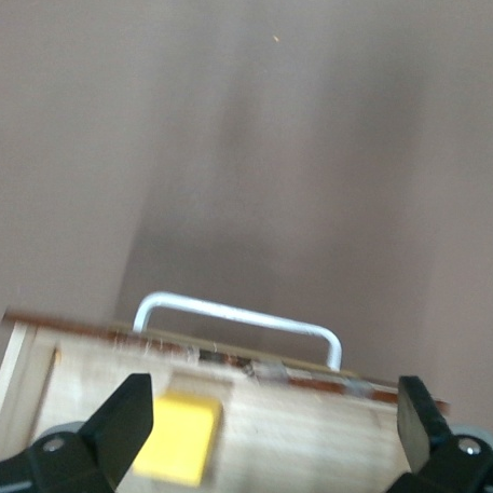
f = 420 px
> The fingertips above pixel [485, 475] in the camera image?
yes
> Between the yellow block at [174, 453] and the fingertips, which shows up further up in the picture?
the fingertips
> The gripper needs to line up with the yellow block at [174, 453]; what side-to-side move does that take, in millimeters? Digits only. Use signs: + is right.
-92
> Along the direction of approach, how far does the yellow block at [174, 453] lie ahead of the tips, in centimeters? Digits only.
16.0
